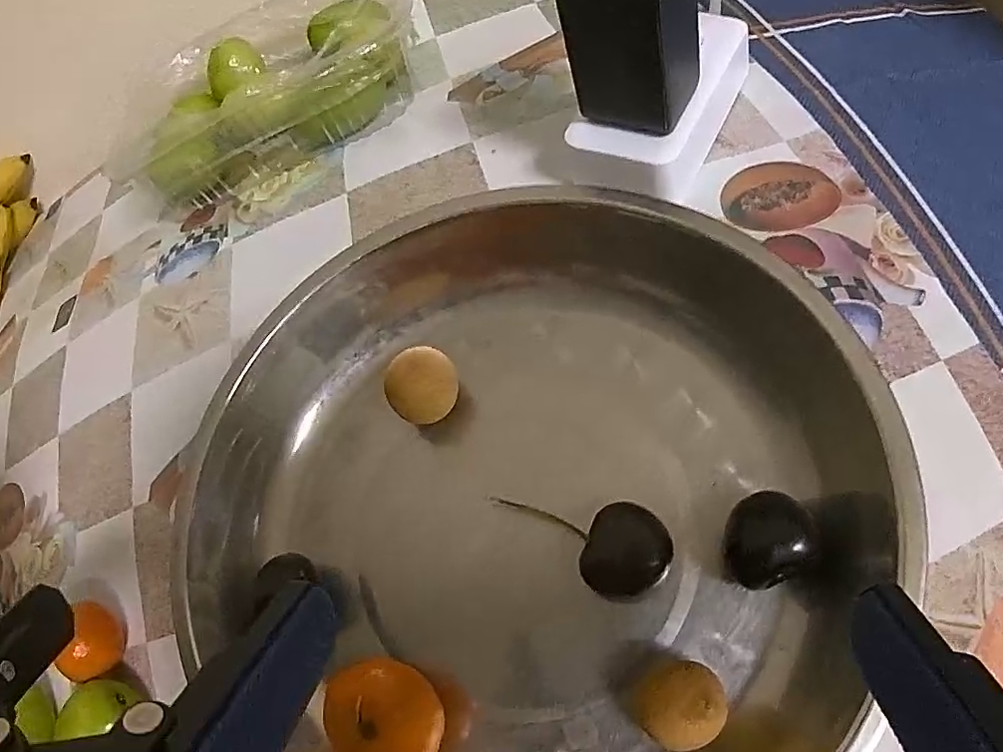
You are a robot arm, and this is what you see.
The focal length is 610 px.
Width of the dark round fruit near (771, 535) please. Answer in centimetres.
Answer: 2.7 cm
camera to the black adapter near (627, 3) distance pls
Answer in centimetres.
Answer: 16.2 cm
